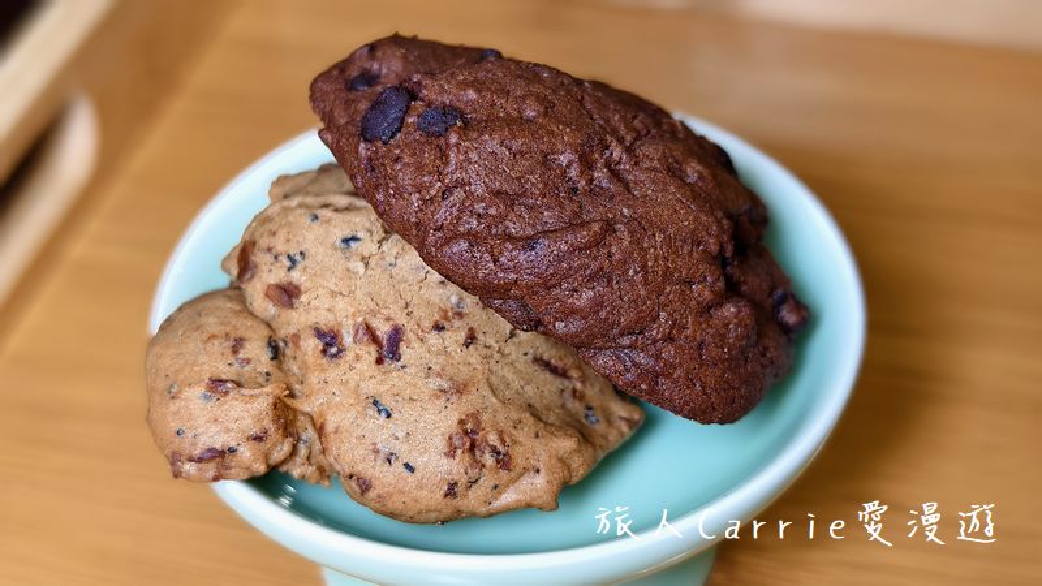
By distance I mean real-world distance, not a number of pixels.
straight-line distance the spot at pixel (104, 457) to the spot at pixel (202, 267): 50 millimetres
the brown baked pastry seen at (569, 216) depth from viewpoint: 277 millimetres
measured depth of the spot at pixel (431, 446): 282 millimetres
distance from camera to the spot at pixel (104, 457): 350 millimetres
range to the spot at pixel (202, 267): 328 millimetres
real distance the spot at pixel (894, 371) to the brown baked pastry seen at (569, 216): 116 millimetres
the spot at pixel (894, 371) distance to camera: 365 millimetres
